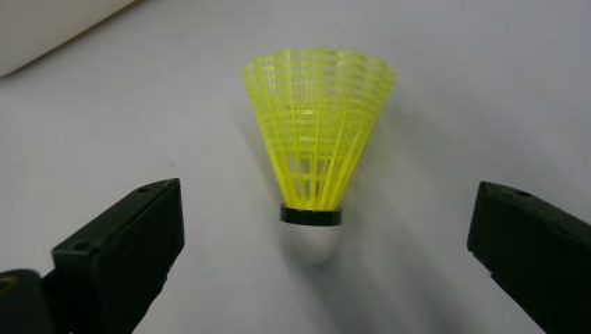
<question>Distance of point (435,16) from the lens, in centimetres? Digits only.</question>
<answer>17.0</answer>
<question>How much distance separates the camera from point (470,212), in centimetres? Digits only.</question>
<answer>13.4</answer>
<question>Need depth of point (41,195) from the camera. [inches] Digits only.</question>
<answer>6.9</answer>
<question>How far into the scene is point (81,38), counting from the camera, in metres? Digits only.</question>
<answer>0.212</answer>
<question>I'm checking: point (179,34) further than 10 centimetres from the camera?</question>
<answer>yes</answer>
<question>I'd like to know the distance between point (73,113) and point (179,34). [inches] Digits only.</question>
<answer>3.3</answer>
